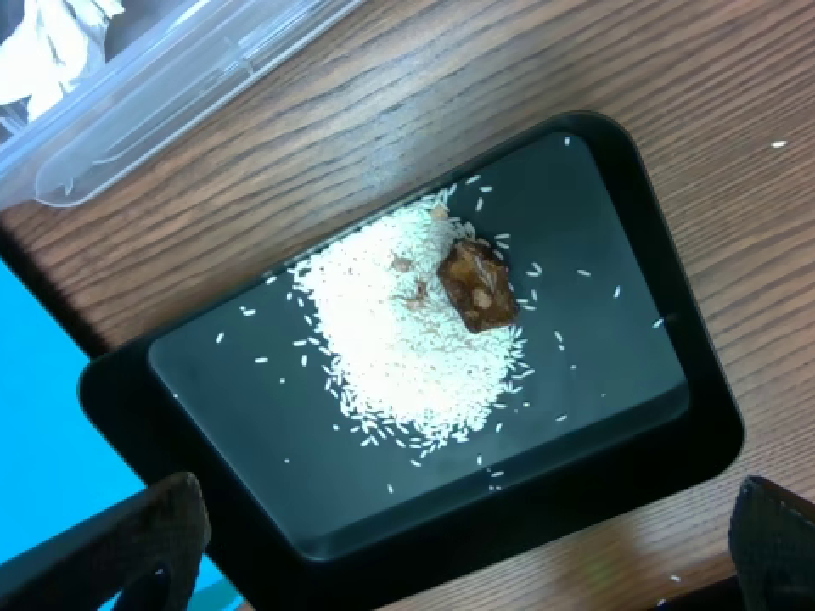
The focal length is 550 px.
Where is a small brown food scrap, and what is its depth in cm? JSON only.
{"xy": [472, 272], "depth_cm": 24.9}
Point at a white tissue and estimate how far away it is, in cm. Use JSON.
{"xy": [50, 53], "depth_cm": 21.4}
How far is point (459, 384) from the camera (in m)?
0.289
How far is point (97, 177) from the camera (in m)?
0.246
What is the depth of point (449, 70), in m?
0.242
